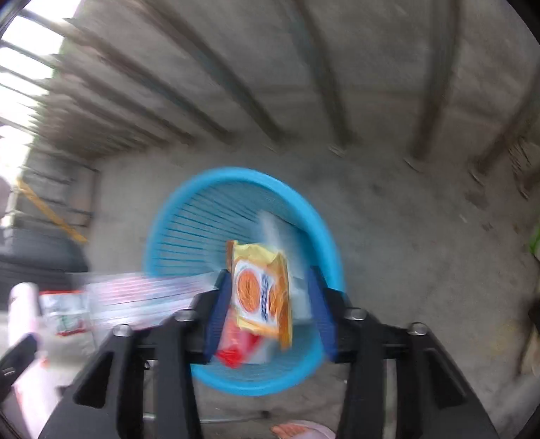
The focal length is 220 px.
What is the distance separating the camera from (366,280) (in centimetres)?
32.0

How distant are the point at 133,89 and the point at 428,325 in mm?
765

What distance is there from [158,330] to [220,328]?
0.028 meters

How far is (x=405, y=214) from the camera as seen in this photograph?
308 millimetres

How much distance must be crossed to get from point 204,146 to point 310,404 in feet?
2.165

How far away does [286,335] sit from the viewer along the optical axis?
126 millimetres

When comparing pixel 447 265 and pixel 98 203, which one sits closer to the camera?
pixel 447 265

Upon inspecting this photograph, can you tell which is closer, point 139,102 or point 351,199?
point 351,199

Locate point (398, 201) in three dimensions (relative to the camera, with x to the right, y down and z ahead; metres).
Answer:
(0.214, -0.031, 0.315)

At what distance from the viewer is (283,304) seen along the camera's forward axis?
0.424 feet

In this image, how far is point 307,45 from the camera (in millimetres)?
164

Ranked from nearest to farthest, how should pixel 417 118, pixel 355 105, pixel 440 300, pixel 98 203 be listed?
1. pixel 440 300
2. pixel 417 118
3. pixel 355 105
4. pixel 98 203

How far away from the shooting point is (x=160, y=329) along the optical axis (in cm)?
6.7

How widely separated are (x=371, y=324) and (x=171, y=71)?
588 mm

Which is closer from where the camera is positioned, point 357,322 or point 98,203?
point 357,322

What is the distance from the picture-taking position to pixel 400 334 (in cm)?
6.3

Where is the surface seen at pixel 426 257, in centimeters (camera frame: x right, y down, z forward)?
(25.5, 6.2, 28.3)

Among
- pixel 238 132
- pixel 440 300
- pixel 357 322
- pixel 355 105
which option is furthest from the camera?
pixel 238 132

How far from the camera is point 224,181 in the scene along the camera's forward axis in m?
0.210

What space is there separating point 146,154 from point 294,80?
60.0 centimetres

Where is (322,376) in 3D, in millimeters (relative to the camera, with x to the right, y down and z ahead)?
(99, 290, 316)

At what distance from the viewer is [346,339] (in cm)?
6.4

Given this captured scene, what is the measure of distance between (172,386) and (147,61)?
588mm
